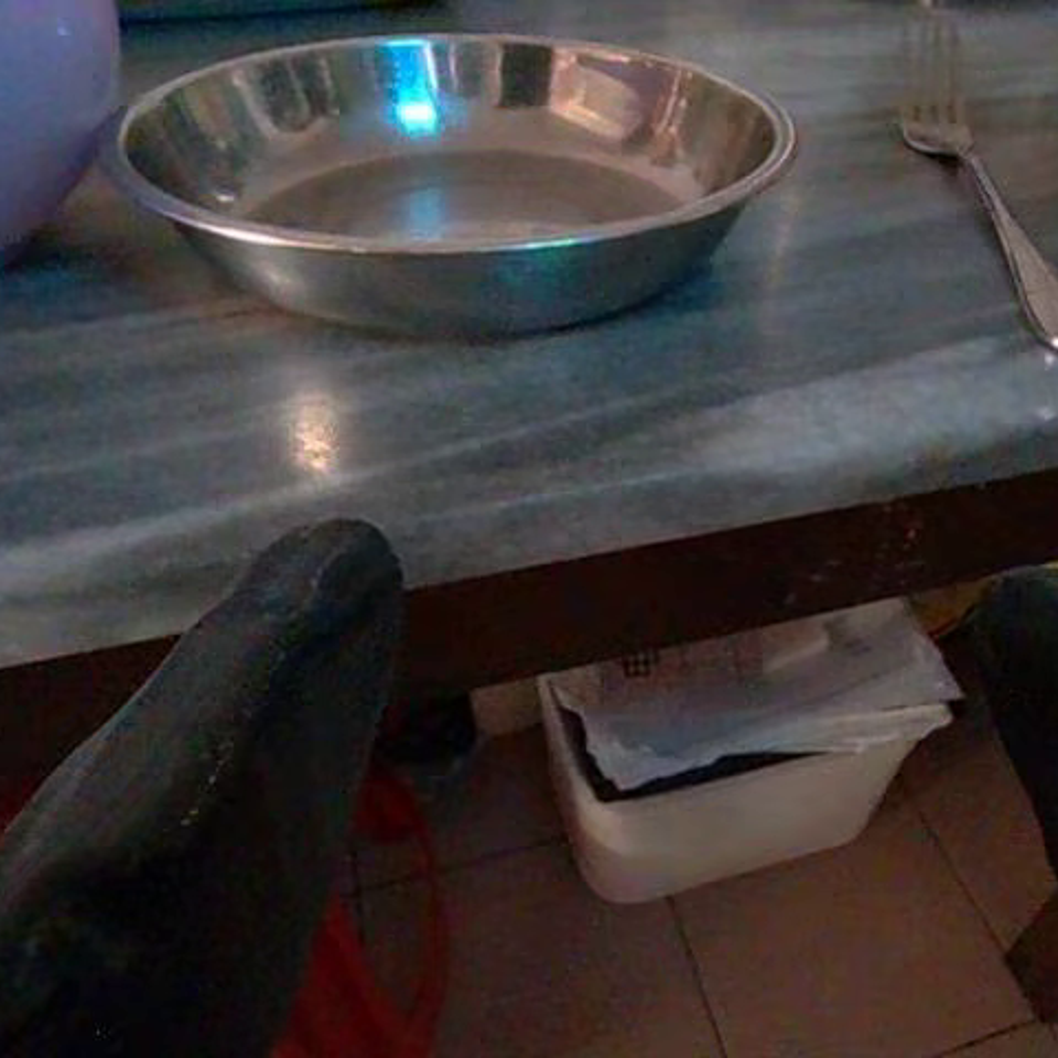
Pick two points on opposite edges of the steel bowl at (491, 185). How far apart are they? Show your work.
Actual size: about 13.3 cm
Edges: (122, 185), (768, 185)
Size in the image = 768 - 122 = 646 px
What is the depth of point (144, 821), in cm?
5.6
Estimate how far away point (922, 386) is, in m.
0.184
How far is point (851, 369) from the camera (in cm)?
18.8
